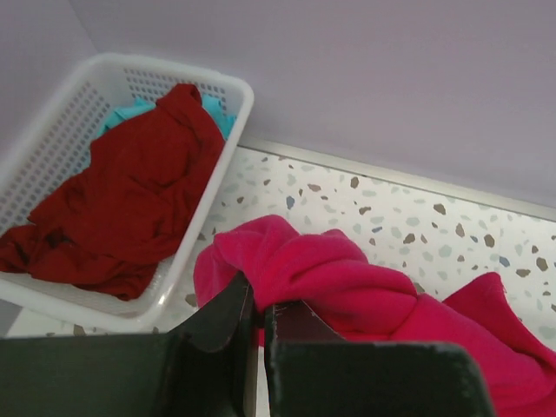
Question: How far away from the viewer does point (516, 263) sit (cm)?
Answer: Estimated at 45.4 cm.

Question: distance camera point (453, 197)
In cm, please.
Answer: The depth is 50.1 cm.

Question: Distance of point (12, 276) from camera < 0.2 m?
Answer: No

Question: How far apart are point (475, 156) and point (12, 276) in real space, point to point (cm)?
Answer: I'd say 59.3 cm.

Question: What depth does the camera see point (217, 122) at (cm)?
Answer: Its depth is about 46.2 cm.

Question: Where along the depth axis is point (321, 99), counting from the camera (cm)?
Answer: 45.5 cm.

